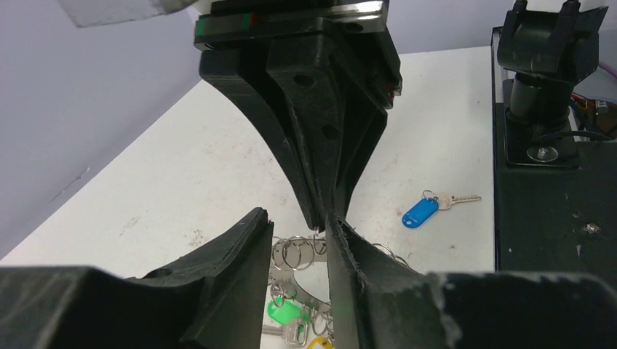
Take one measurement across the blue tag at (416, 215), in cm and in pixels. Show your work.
True size ≈ 4.8 cm
Edge pixels: (405, 225), (436, 199)
Size in the image = √((436 - 405)² + (225 - 199)²) = 40 px
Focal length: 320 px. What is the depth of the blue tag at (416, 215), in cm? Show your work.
Distance from the camera = focal length · true size / size in the image = 320 · 4.8 / 40 = 38.4 cm
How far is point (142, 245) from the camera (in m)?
0.445
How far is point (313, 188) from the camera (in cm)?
17.2
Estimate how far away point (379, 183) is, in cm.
41.3
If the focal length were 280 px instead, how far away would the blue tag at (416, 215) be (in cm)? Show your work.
Distance from the camera = focal length · true size / size in the image = 280 · 4.8 / 40 = 33.6 cm
